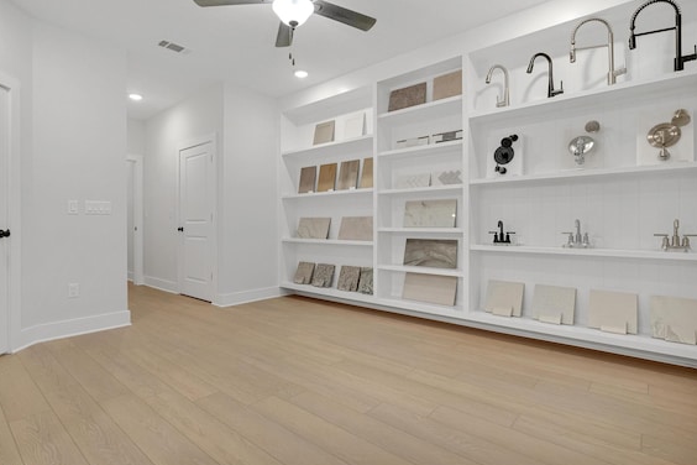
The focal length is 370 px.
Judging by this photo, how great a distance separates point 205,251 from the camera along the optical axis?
4647mm

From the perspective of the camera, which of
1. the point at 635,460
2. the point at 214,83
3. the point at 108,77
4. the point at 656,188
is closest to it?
the point at 635,460

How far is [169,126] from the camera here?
5.29 m

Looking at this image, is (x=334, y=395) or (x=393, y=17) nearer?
(x=334, y=395)

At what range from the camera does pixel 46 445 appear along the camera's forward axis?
1529 mm

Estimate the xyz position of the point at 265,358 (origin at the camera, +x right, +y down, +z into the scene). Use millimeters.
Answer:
(-605, 904, 2633)

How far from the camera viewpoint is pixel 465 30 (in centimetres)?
334

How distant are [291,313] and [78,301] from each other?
1.98 metres

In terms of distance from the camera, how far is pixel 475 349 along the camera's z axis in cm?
290

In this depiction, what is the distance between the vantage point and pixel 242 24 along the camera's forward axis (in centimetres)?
313

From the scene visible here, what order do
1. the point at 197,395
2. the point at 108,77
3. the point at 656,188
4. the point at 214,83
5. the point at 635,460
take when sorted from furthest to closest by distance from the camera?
the point at 214,83
the point at 108,77
the point at 656,188
the point at 197,395
the point at 635,460

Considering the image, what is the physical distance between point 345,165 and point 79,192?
2773 mm

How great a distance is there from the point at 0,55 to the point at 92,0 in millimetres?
765

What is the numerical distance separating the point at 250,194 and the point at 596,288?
373 centimetres

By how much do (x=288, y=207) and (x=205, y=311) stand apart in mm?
1749

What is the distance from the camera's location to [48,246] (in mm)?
3038

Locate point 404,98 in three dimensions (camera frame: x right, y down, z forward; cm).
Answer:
(60, -144, 396)

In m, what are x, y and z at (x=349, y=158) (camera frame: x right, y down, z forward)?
(0.00, -0.92, 4.61)

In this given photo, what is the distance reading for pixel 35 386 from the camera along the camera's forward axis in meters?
2.12

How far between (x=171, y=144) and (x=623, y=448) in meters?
5.68

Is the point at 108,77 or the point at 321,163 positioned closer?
the point at 108,77

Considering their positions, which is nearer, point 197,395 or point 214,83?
point 197,395

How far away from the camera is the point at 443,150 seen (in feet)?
12.0
